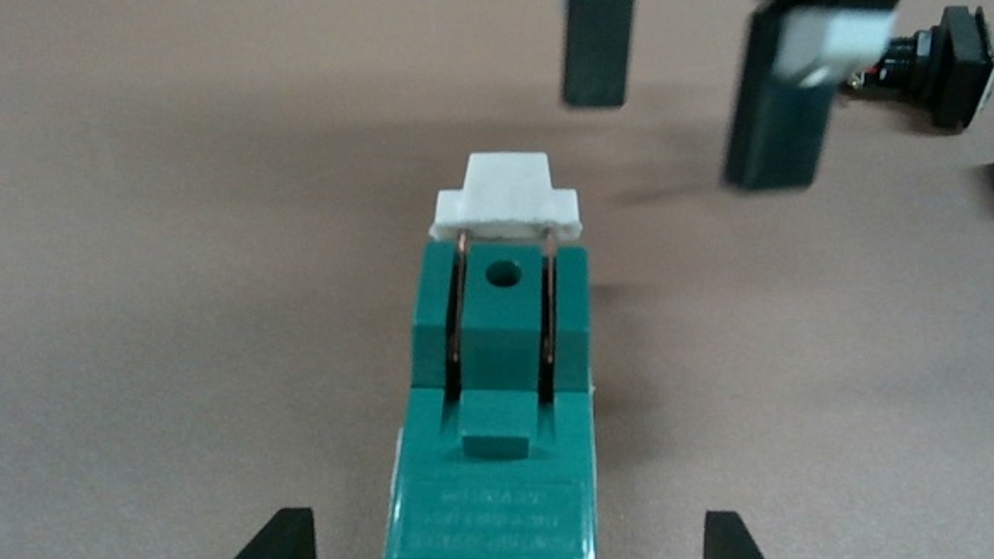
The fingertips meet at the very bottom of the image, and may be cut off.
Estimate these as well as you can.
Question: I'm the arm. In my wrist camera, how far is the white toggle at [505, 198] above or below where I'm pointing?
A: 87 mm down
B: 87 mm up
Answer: B

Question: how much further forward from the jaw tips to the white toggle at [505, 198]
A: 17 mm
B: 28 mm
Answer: A

